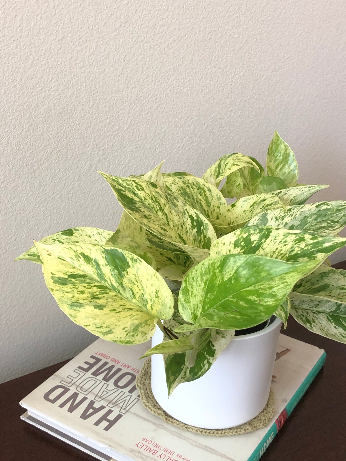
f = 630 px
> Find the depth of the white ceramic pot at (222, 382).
About 657 millimetres.
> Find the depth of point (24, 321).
About 895 millimetres.
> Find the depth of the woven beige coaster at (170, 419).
About 719 millimetres.
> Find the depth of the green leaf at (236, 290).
About 494 millimetres.
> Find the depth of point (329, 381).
About 844 millimetres.
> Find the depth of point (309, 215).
About 607 millimetres.
